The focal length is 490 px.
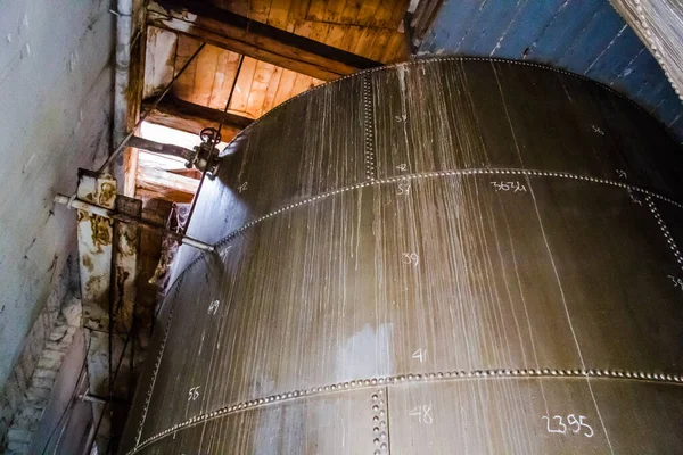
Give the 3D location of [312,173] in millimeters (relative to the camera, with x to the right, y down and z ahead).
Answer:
(-198, -368, 3328)

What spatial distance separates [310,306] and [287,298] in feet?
0.57

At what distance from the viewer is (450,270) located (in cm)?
254

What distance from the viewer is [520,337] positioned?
227 centimetres

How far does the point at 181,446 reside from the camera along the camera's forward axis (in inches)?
103

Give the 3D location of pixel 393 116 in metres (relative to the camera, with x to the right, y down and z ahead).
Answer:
(0.36, -0.77, 3.39)

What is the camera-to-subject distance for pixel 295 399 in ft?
7.80

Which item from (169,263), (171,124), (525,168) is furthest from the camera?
(171,124)

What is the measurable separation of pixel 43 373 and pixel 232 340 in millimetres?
4133

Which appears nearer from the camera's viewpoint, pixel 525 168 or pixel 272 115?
pixel 525 168

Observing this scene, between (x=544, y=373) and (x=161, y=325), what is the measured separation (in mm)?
2859

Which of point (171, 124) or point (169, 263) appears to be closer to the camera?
point (169, 263)

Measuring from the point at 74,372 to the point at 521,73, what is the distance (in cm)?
689

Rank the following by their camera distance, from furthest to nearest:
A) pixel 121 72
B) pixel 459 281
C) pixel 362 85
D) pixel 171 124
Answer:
pixel 171 124 → pixel 121 72 → pixel 362 85 → pixel 459 281

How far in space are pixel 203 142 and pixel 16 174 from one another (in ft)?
5.17

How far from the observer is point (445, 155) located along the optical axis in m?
3.03

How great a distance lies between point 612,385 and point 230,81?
19.0 ft

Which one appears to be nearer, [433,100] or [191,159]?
[433,100]

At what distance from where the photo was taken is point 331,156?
3.35 metres

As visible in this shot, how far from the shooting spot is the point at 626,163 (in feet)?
10.4

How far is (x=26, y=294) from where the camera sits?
3.78m

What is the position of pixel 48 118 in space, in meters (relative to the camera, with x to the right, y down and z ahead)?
(-1.98, -0.73, 3.29)

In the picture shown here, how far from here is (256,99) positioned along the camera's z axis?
6.77m
